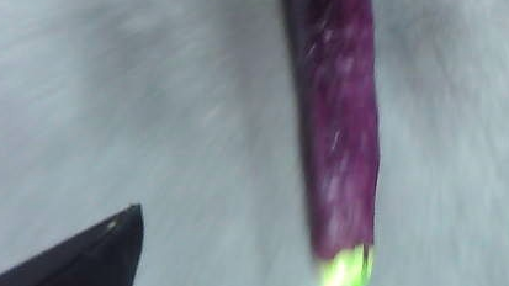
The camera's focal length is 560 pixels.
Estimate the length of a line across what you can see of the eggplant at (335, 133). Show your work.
Real size ≈ 3.8 cm
Edge pixels: (301, 137), (377, 129)
Size in the image = √((377 - 301)² + (137 - 129)²) = 76 px
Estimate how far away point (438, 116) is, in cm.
28.7
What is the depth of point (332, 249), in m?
0.24
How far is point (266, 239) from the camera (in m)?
0.27
